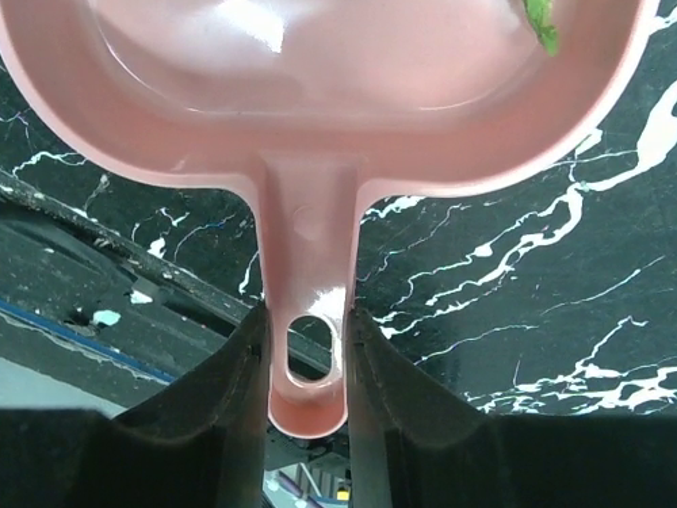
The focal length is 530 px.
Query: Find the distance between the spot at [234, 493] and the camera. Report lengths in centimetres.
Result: 7.5 centimetres
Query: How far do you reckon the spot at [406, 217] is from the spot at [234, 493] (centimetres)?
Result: 14.1 centimetres
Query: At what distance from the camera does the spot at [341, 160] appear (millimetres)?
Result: 132 millimetres
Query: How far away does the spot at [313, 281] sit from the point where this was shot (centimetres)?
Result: 14.7 centimetres
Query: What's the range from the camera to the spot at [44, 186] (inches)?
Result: 8.0 inches
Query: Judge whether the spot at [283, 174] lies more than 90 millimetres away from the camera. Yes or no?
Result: yes
